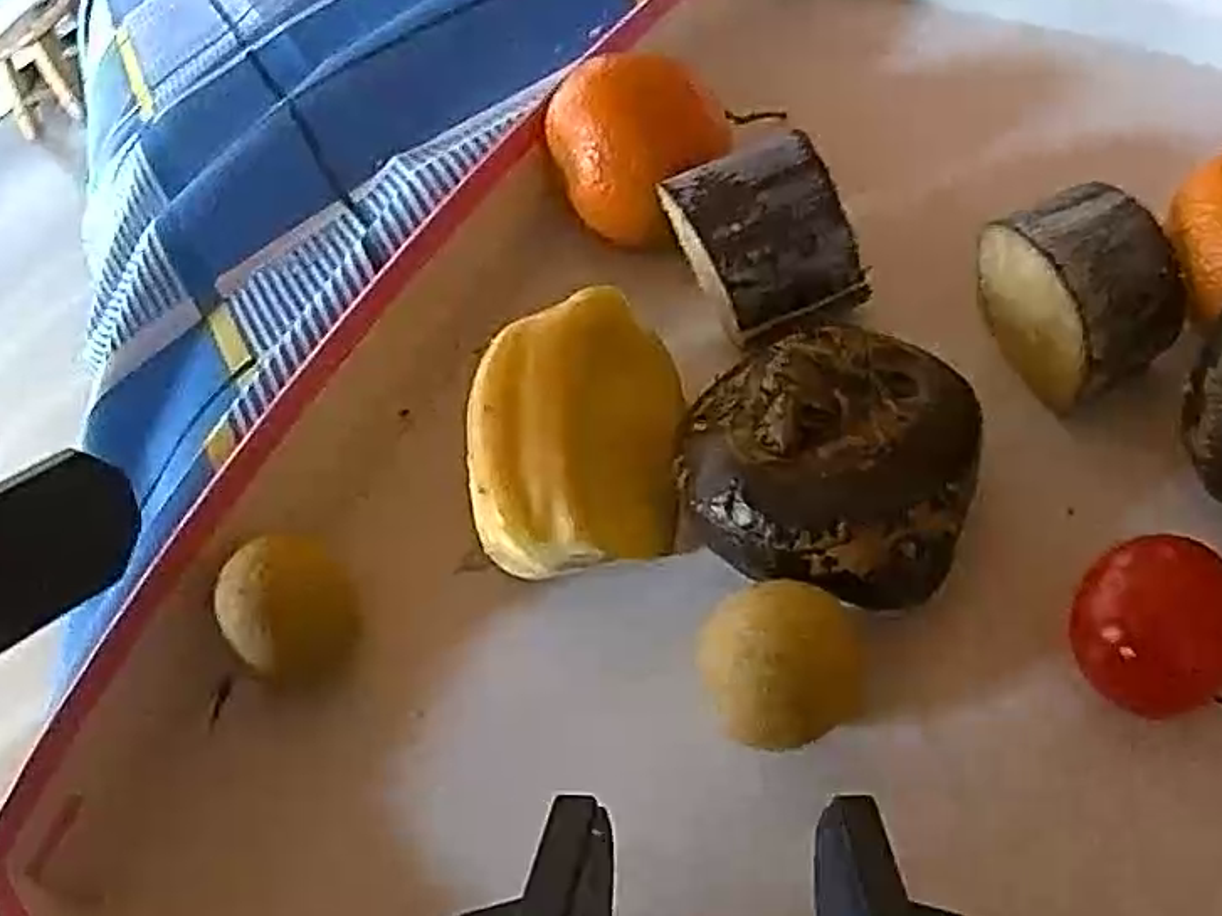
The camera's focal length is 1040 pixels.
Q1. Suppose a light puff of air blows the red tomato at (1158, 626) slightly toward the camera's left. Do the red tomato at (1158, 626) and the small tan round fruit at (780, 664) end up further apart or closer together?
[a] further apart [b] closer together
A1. [b]

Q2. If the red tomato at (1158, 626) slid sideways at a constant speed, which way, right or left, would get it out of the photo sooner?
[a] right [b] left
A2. [a]

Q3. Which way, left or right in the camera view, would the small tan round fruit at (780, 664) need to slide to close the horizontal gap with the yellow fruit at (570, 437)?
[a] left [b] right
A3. [a]

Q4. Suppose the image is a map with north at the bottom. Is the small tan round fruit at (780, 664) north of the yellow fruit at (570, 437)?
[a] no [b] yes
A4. [b]

